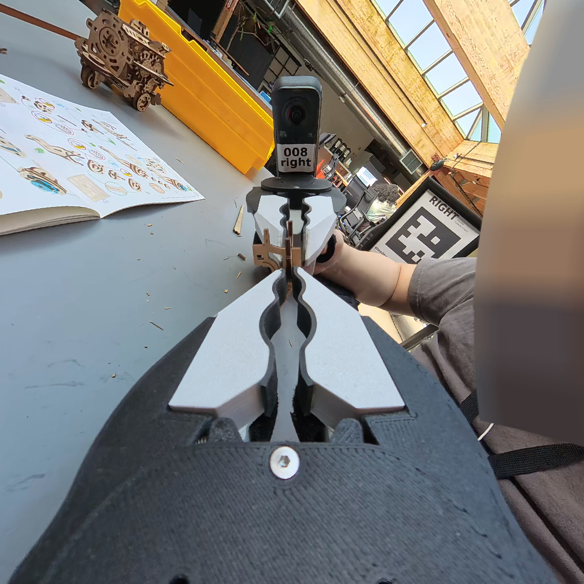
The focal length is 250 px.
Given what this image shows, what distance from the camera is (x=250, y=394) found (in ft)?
0.225

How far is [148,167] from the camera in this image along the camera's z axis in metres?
0.267

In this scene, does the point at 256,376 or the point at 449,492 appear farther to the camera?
the point at 256,376

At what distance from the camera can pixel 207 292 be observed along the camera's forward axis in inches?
8.10

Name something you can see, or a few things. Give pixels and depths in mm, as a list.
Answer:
- built wooden cart model (123,60): 288 mm
- grey table (95,316): 133 mm
- flat slotted wooden plate (262,252): 149 mm
- open instruction booklet (79,151): 197 mm
- yellow bin (215,95): 419 mm

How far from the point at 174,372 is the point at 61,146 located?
22.8 centimetres

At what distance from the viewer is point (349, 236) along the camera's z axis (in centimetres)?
358.5

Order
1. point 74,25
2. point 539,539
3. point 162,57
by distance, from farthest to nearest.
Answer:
point 74,25 → point 162,57 → point 539,539

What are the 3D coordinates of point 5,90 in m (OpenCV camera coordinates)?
(-0.217, -0.152, 0.185)

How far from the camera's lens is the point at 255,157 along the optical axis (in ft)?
1.560

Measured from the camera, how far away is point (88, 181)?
0.186 metres

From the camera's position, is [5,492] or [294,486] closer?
[294,486]

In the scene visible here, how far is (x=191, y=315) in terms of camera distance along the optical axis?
7.02 inches

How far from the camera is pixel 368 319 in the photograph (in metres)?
0.094

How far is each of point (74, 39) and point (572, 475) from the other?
2.489 ft

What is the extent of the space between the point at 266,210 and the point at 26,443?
181 millimetres

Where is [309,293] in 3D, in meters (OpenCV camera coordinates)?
(0.008, 0.000, 0.109)

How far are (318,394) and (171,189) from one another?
28.2 centimetres
